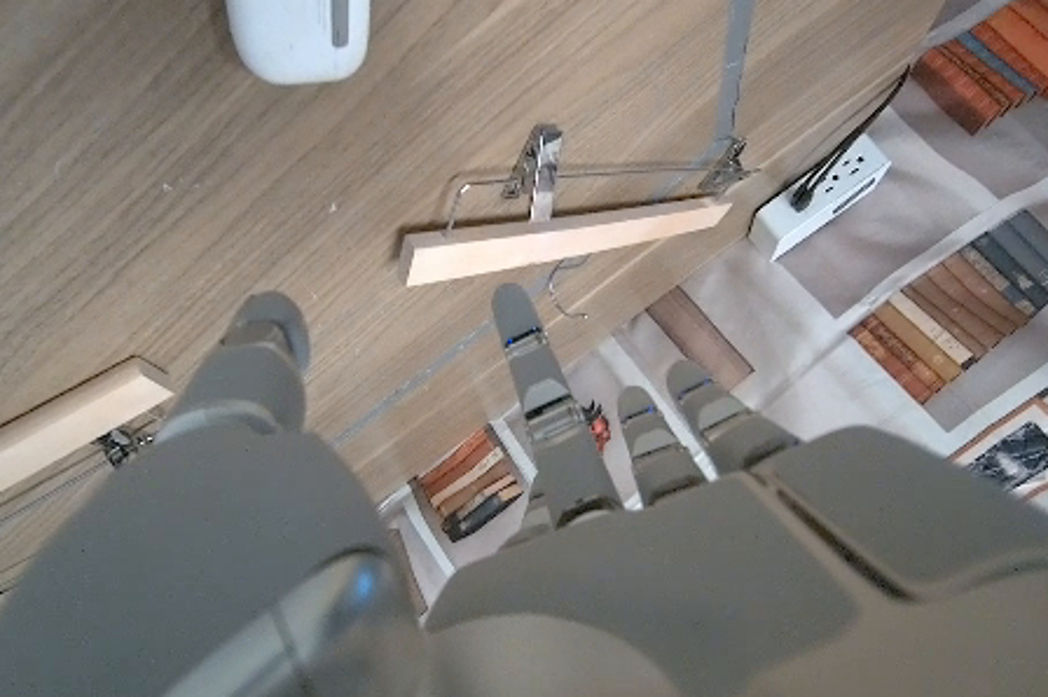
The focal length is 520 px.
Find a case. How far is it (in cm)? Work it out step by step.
Position in the image: (300, 5)
Edge pixels: (228, 16), (368, 16)
Span in pixels = 368 - 228 = 140 px
True span ~ 4.2 cm
Depth = focal length * true span / span in pixels = 520 * 4.2 / 140 = 15.6 cm
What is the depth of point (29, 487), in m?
0.311
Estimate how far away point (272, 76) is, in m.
0.173
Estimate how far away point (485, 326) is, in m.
0.468
